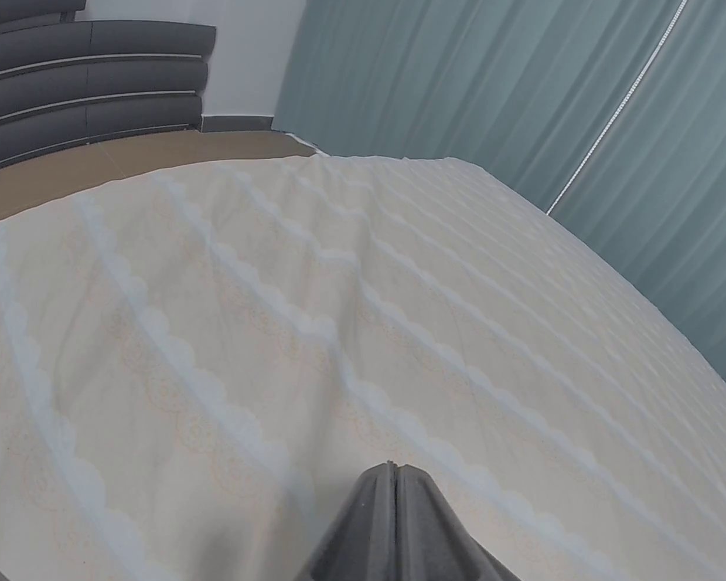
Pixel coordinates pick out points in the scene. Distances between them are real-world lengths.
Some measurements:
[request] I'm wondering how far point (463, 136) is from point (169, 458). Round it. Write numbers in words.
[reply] one hundred forty-six centimetres
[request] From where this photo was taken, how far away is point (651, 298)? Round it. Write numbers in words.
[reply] ninety-five centimetres
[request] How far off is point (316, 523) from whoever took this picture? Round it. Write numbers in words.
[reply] eleven centimetres
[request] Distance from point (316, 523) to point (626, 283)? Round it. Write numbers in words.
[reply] one hundred two centimetres
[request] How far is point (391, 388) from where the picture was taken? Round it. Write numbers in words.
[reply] eighteen centimetres
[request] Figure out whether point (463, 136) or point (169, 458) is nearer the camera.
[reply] point (169, 458)
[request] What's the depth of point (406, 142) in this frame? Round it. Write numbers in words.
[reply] one hundred forty-one centimetres
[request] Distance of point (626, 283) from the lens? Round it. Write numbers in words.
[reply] seventy-two centimetres
